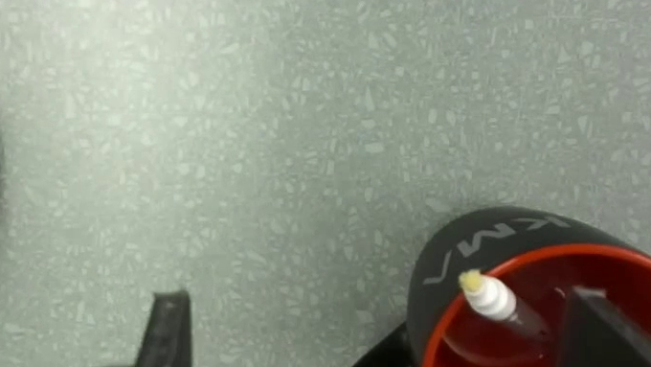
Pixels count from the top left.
(1) Between the spot at pixel <297, 80> and the spot at pixel <549, 250>, which is further from where the shot was taken?
Solution: The spot at pixel <297, 80>.
(2) Looking at this photo, what's the depth of the spot at pixel <640, 350>? No need to be exact.
Solution: 0.14 metres.
(3) How far back from the lens is the spot at pixel <101, 10>? No need to be exact.
Solution: 0.28 metres.
(4) Compute the depth of the spot at pixel <541, 131> in camera coordinates. No need to be exact.
Solution: 0.29 metres.
(5) Please tell me the depth of the spot at pixel <506, 117> as seen from the camera. No need to be exact.
Solution: 0.29 metres.
(6) I want to know how far the spot at pixel <443, 106> is from the camera. No need to be exact.
Solution: 0.29 metres.
